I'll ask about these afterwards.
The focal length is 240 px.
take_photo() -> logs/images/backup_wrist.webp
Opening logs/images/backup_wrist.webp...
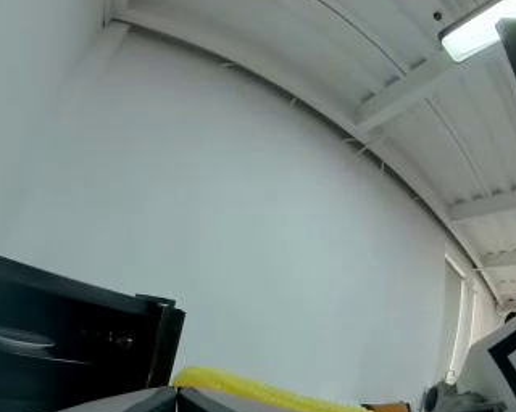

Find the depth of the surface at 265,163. around 1.645 m
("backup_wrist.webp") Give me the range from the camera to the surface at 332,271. around 1.696 m
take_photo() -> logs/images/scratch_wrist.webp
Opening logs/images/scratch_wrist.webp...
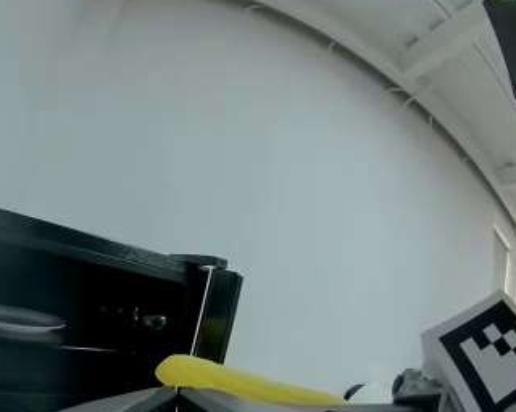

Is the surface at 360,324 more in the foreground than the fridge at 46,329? no
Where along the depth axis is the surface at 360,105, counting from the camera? around 1.703 m
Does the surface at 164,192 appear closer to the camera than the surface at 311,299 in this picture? yes
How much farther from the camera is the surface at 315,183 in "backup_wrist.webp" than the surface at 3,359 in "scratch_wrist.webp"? 1.607 m
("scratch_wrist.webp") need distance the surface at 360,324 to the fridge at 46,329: around 1.458 m
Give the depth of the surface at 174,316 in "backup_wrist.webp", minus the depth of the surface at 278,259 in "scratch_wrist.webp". -0.683 m
